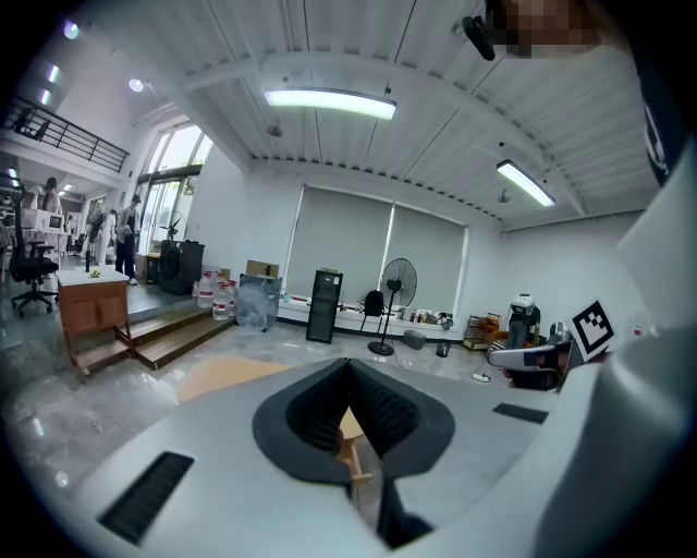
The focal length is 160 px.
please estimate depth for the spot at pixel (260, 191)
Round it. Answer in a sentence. In camera coordinates, the spot at pixel (260, 191) has a depth of 2.7 m.
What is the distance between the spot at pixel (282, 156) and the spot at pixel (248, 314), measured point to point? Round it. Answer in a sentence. Taking depth into account, the spot at pixel (282, 156) and the spot at pixel (248, 314) are 2.8 m apart.
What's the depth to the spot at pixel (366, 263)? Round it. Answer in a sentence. The spot at pixel (366, 263) appears at a camera distance of 3.1 m.
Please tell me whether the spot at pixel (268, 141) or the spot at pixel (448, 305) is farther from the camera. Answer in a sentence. In this photo, of the spot at pixel (268, 141) and the spot at pixel (448, 305), the more distant one is the spot at pixel (448, 305).
